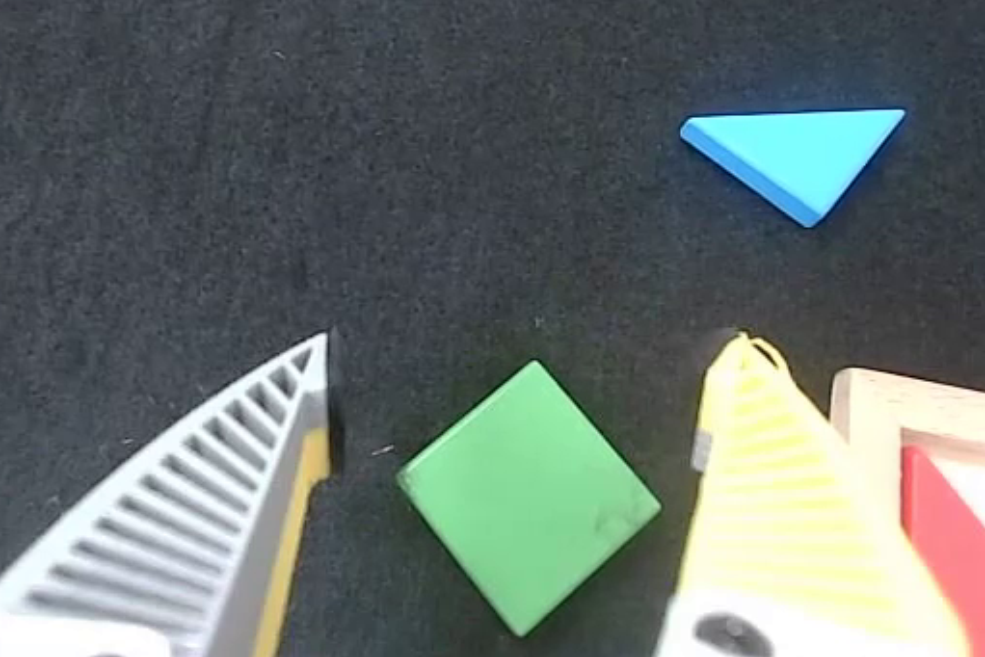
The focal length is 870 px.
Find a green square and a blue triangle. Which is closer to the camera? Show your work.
Green square: pixel (529, 494), depth: about 16.1 cm
Blue triangle: pixel (798, 151), depth: about 18.7 cm
Comparison: 16.1 < 18.7
Closer: green square
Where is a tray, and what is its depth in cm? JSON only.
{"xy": [924, 422], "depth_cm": 16.6}
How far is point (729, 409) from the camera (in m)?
0.110
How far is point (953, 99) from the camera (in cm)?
19.8
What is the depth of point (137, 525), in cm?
9.2
